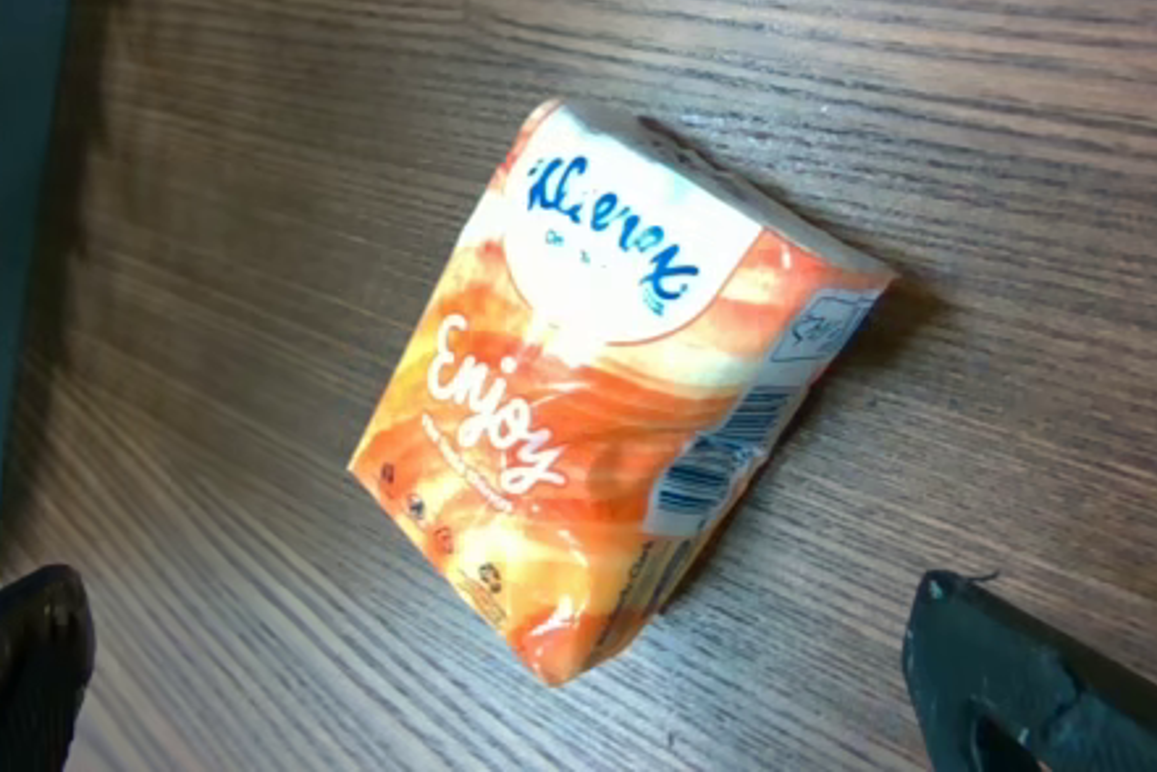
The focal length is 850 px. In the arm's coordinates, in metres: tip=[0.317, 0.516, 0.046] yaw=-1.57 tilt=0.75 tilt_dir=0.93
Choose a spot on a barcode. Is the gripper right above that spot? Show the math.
Barcode: pixel (754, 418)
Going straight down, the gripper lands at: (609, 555)
Error right in the image ~ 0.016 m
Error up in the image ~ 0.019 m
Image right, in the arm's axes = (cos(yaw), sin(yaw)) = (cos(-1.57), sin(-1.57)) = (0.001, -1.000)
Image up, in the arm's axes = (-sin(yaw), cos(yaw)) = (1.000, 0.001)
Move = error right * image right + error up * image up = 0.016 * (0.001, -1.000) + 0.019 * (1.000, 0.001) = (0.019, -0.016) m
Goal = tip + move = (0.317, 0.516) + (0.019, -0.016) = (0.336, 0.500) m
Length of the move = sqrt(0.019**2 + (-0.016)**2) = 0.025 m
Lined up (within 0.02 m)? 0.025 >= 0.02, so no
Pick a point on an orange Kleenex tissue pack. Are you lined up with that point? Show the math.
Orange Kleenex tissue pack: pixel (644, 313)
Going straight down, the gripper lands at: (609, 555)
Error right in the image ~ 0.007 m
Error up in the image ~ 0.033 m
Image right, in the arm's axes = (cos(yaw), sin(yaw)) = (cos(-1.57), sin(-1.57)) = (0.001, -1.000)
Image up, in the arm's axes = (-sin(yaw), cos(yaw)) = (1.000, 0.001)
Move = error right * image right + error up * image up = 0.007 * (0.001, -1.000) + 0.033 * (1.000, 0.001) = (0.033, -0.007) m
Goal = tip + move = (0.317, 0.516) + (0.033, -0.007) = (0.350, 0.509) m
Length of the move = sqrt(0.033**2 + (-0.007)**2) = 0.034 m
Lined up (within 0.02 m)? 0.034 >= 0.02, so no
